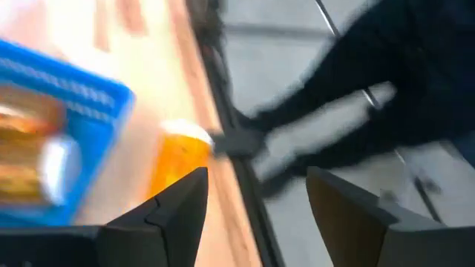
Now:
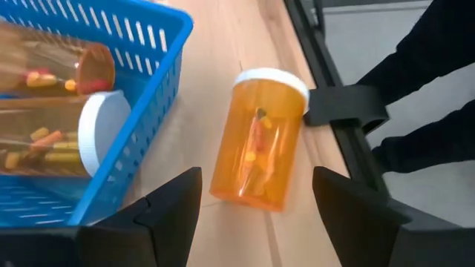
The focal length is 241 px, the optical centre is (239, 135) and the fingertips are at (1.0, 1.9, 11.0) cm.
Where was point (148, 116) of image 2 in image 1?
[99, 158]
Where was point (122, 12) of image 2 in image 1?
[79, 80]
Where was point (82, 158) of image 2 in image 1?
[46, 192]
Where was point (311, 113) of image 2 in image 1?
[217, 150]
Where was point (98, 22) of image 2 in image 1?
[58, 84]
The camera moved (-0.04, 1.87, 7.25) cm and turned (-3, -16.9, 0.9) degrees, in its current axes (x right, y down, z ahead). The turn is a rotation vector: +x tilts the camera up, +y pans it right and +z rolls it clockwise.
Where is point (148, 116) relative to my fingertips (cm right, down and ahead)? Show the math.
Match in image 1: (99, 158)
Lens distortion: small
Without the rotation = (99, 158) rotated by (3, 16.9, -0.9) degrees = (183, 145)
Parallax in x = 183 - 148 = 35 px
Pixels from centre = 183 - 239 = -56 px
Depth = (focal length · move right - pixels from centre · move ahead) / parallax = (241 · (-0.04) - (-56) · 7.25) / 35 = (-9.64 - (-406)) / 35 = 396.36 / 35 = 11.3 cm
Right of the camera = (x - centre x) · depth / focal length = (148 - 239) · 11.3 / 241 = -4.3 cm
Down from the camera = (y - centre y) · depth / focal length = (116 - 135) · 11.3 / 241 = -0.9 cm
Offset = (right, down, depth) - fingertips = (-4.3, -0.9, 11.3) - (1.0, 1.9, 11.0) = (-5.3, -2.8, 0.3) cm
Between the fingers? no
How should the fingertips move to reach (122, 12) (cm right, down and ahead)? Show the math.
Match in image 1: (79, 80)
Lens distortion: small
Without the rotation = (79, 80) rotated by (3, 16.9, -0.9) degrees = (165, 76)
Parallax in y = 76 - 12 = 64 px
Pixels from centre = 76 - 135 = -59 px
Depth = (focal length · move down - pixels from centre · move ahead) / parallax = (241 · 1.87 - (-59) · 7.25) / 64 = (450.67 - (-427.75)) / 64 = 878.42 / 64 = 13.7 cm
Right of the camera = (x - centre x) · depth / focal length = (122 - 239) · 13.7 / 241 = -6.7 cm
Down from the camera = (y - centre y) · depth / focal length = (12 - 135) · 13.7 / 241 = -7.0 cm
Offset = (right, down, depth) - fingertips = (-6.7, -7.0, 13.7) - (1.0, 1.9, 11.0) = (-7.7, -8.9, 2.7) cm
Between the fingers? no
